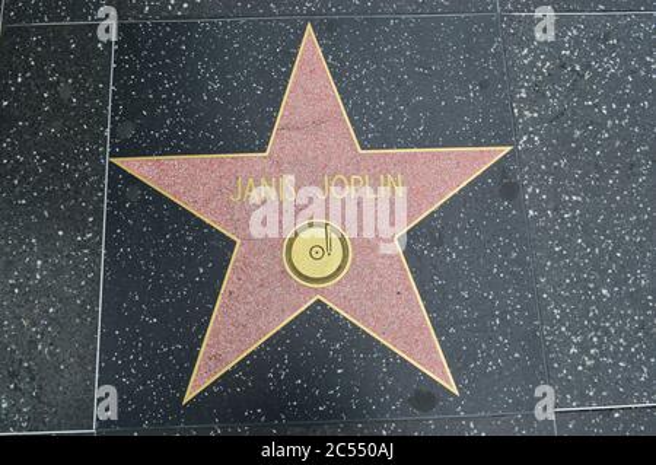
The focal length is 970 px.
the five-pointed star @ (x=263, y=264) width, estimated (cm):
88
the brass record emblem @ (x=317, y=254)_width (cm):
14
depth reading for the brass record emblem @ (x=317, y=254) (cm):
205
